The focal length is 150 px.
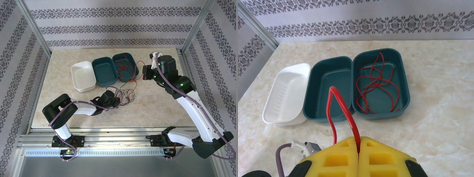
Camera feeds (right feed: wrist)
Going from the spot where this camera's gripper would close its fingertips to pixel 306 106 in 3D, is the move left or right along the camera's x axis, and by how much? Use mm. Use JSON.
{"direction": "left", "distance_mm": 163}

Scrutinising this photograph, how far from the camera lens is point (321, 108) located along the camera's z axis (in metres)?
0.520

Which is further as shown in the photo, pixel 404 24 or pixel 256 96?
pixel 256 96

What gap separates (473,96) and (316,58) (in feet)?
2.014

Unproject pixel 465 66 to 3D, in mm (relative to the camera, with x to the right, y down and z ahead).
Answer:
(352, -75, 462)

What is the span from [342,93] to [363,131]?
0.161 metres

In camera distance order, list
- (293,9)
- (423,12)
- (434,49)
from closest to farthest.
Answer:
1. (423,12)
2. (434,49)
3. (293,9)

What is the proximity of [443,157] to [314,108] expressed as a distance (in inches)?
16.18

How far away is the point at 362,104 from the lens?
18.96 inches

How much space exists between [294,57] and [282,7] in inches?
8.80

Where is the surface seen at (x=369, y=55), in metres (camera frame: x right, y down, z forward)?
(0.050, -0.124, 0.526)

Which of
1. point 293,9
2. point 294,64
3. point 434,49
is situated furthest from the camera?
point 294,64

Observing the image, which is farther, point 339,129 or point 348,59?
point 348,59

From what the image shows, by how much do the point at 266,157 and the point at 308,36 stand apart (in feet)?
1.845

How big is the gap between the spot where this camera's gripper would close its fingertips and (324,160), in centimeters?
3.2

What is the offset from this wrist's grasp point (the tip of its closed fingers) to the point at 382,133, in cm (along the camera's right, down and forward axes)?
(7.9, 9.0, 33.1)

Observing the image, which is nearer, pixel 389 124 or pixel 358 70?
pixel 389 124

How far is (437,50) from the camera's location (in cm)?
52.3

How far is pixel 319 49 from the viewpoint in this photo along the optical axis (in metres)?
0.711

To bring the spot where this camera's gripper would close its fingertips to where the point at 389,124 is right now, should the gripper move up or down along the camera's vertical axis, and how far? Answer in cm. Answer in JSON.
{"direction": "down", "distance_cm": 6.8}

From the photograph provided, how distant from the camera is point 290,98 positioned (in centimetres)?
58.6

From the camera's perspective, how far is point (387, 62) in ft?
1.776

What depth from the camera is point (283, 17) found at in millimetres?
673

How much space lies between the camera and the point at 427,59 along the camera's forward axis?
0.515 m

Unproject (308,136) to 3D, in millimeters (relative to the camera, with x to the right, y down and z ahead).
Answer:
(-158, 156, 480)

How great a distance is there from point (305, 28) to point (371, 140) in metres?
0.739

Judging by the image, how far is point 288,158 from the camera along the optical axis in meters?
0.459
